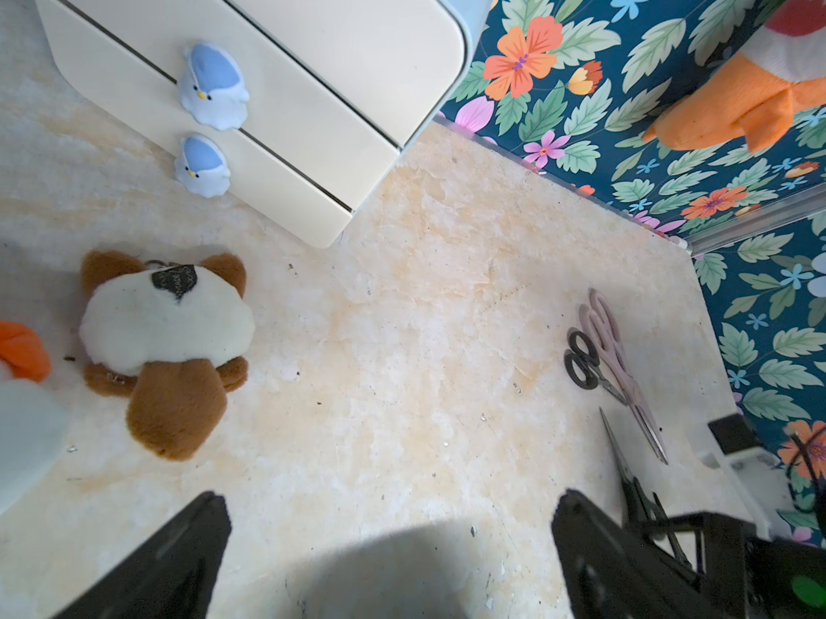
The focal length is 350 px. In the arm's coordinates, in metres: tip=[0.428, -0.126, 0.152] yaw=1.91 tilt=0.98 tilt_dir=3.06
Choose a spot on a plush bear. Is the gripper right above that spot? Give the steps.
Plush bear: at (165, 343)
Spot straight below the gripper: (277, 486)
Offset right in the picture ≈ -0.069 m
Offset up in the picture ≈ 0.060 m
Picture right, in the arm's axes = (cos(yaw), sin(yaw)) = (cos(1.91), sin(1.91)) = (-0.333, 0.943)
Picture up, in the arm's axes = (-sin(yaw), cos(yaw)) = (-0.943, -0.333)
Move = offset right × picture right + offset up × picture up = -0.069 × (-0.333, 0.943) + 0.060 × (-0.943, -0.333) = (-0.034, -0.085) m
Goal = tip + move = (0.428, -0.126) + (-0.034, -0.085) = (0.394, -0.211) m
Distance to move = √((-0.034)² + (-0.085)²) = 0.092 m
Lined up (within 0.02 m)? 0.092 ≥ 0.02, so no
